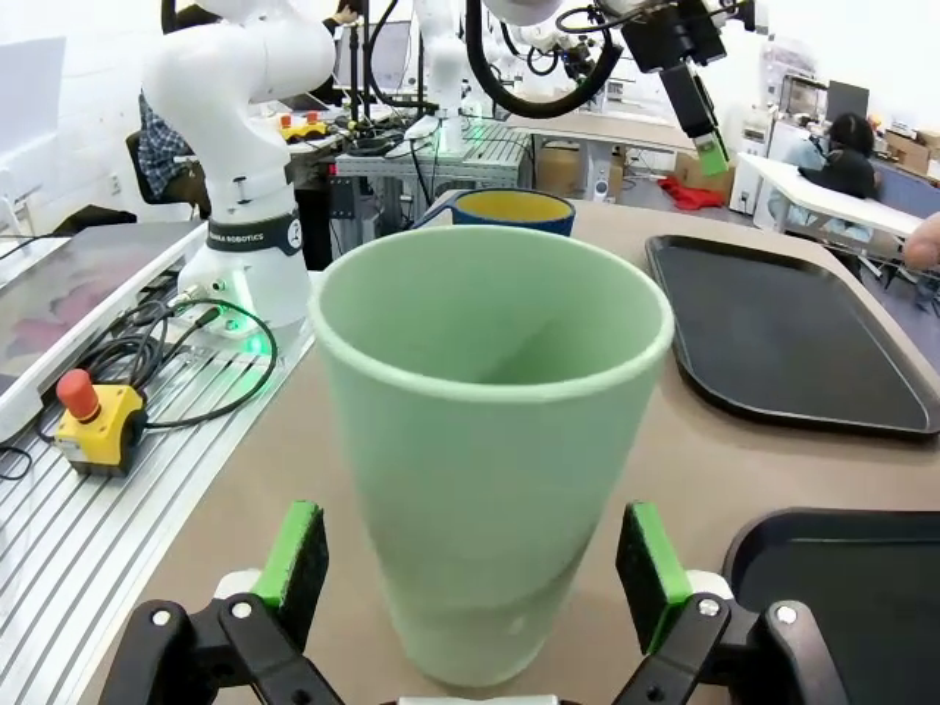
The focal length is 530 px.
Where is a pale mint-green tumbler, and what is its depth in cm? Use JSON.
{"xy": [492, 442], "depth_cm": 9.8}
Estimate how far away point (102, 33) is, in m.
1.915
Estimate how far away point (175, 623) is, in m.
0.077
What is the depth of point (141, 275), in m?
0.694
